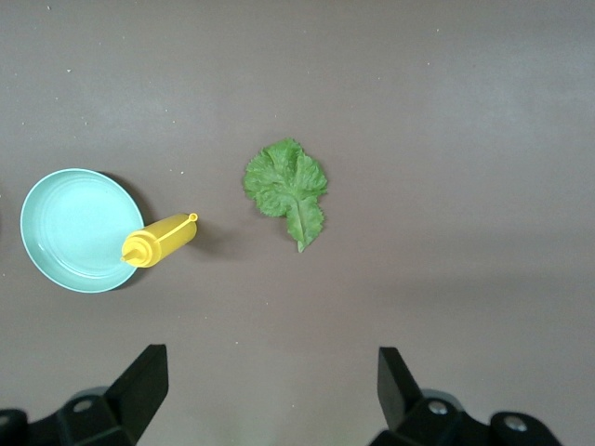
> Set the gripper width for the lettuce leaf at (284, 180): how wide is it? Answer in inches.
5.5
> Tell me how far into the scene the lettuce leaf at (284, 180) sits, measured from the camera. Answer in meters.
0.540
